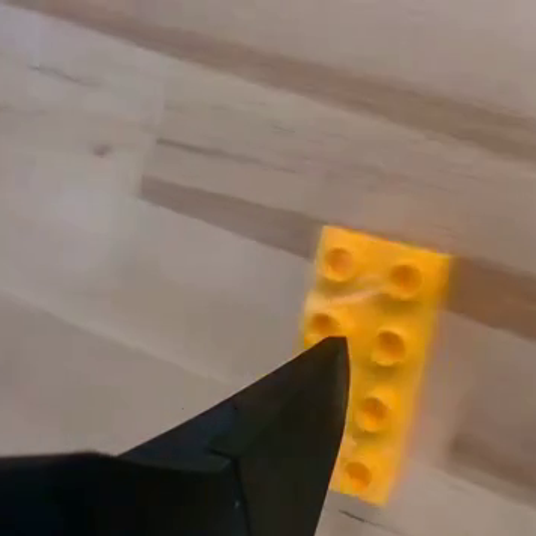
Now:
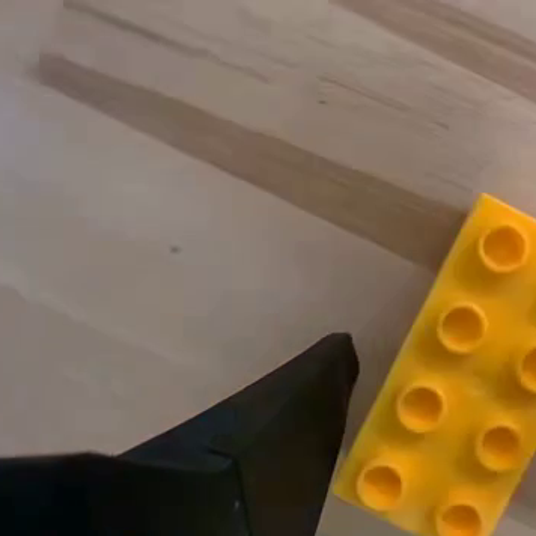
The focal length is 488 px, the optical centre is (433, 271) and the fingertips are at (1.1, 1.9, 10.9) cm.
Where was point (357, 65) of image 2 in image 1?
[362, 150]
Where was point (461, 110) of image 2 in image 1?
[452, 173]
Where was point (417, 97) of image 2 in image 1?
[413, 168]
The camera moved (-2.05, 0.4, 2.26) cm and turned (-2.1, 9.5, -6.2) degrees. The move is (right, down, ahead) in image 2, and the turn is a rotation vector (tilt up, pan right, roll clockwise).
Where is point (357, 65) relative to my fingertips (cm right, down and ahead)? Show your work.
In image 1: (362, 150)
Lens distortion: small
Corrected for the turn = (362, 150) rotated by (2.1, -9.5, 6.2) degrees = (291, 114)
Shift in x = 291 − 357 = -66 px
Pixels from centre = 291 − 433 = -142 px
Depth = (focal length × move right − pixels from centre × move ahead) ÷ shift = (488 × (-2.05) − (-142) × 2.26) ÷ (-66) = (-1000.4 − (-320.92)) ÷ (-66) = -679.48 ÷ (-66) = 10.3 cm
Right of the camera = (x − centre x) × depth ÷ focal length = (357 − 433) × 10.3 ÷ 488 = -1.6 cm
Down from the camera = (y − centre y) × depth ÷ focal length = (65 − 271) × 10.3 ÷ 488 = -4.3 cm
From the fingertips = (right, down, depth) − fingertips = (-1.6, -4.3, 10.3) − (1.1, 1.9, 10.9) = (-2.7, -6.2, -0.6) cm
Between the fingers? no
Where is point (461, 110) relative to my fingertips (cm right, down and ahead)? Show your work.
In image 1: (452, 173)
Lens distortion: small
Corrected for the turn = (452, 173) rotated by (2.1, -9.5, 6.2) degrees = (382, 152)
Shift in x = 382 − 461 = -79 px
Pixels from centre = 382 − 433 = -51 px
Depth = (focal length × move right − pixels from centre × move ahead) ÷ shift = (488 × (-2.05) − (-51) × 2.26) ÷ (-79) = (-1000.4 − (-115.26)) ÷ (-79) = -885.14 ÷ (-79) = 11.2 cm
Right of the camera = (x − centre x) × depth ÷ focal length = (461 − 433) × 11.2 ÷ 488 = 0.6 cm
Down from the camera = (y − centre y) × depth ÷ focal length = (110 − 271) × 11.2 ÷ 488 = -3.7 cm
From the fingertips = (right, down, depth) − fingertips = (0.6, -3.7, 11.2) − (1.1, 1.9, 10.9) = (-0.5, -5.6, 0.3) cm
Between the fingers? no
